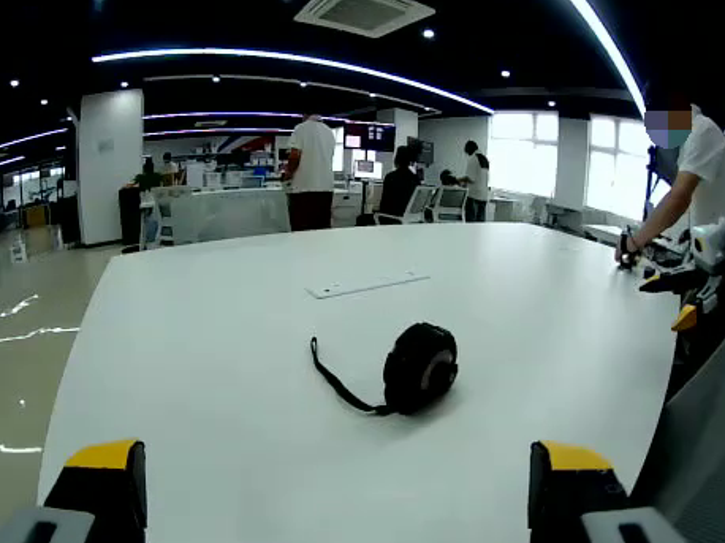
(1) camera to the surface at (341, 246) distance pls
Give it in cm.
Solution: Approximately 107.0 cm.
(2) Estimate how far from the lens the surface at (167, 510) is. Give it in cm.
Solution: Roughly 18.2 cm.
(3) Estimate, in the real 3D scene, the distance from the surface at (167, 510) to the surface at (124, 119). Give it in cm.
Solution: Approximately 591.9 cm.
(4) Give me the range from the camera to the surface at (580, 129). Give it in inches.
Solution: Maybe 183.7 in.
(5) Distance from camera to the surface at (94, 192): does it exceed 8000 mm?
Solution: no
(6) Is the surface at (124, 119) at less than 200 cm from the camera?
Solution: no
